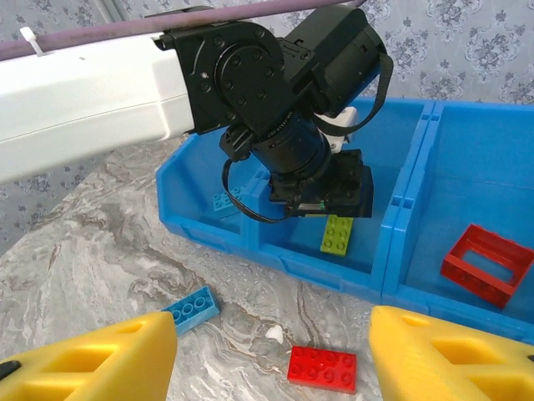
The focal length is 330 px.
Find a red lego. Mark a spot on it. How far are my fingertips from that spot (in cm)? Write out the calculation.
Where the fingertips would meet: pixel (271, 324), depth ≈ 9.3 cm
Red lego: pixel (323, 368), depth ≈ 30.9 cm
Forward = object depth - fingertip depth = 30.9 - 9.3 = 21.6 cm
Right of the fingertips ≈ 5.2 cm
Down from the fingertips ≈ 12.4 cm
Distance = √(forward² + right² + down²) = √(21.6² + 5.2² + 12.4²) = 25.4 cm
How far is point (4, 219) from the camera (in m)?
0.616
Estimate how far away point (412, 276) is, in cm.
36.1
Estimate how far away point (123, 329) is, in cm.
7.9
